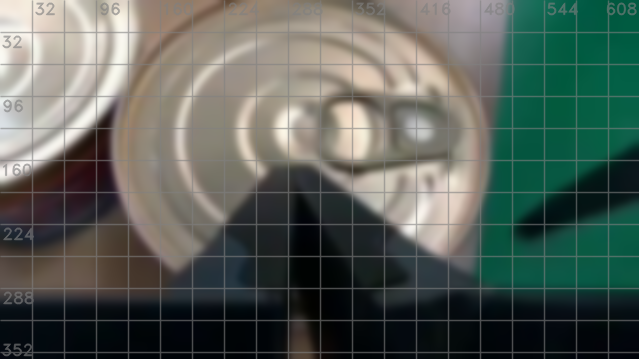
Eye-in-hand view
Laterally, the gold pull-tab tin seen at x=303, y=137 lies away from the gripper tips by 0.4 centimetres to the right.
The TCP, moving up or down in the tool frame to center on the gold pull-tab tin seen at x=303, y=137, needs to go 0.1 centimetres up.
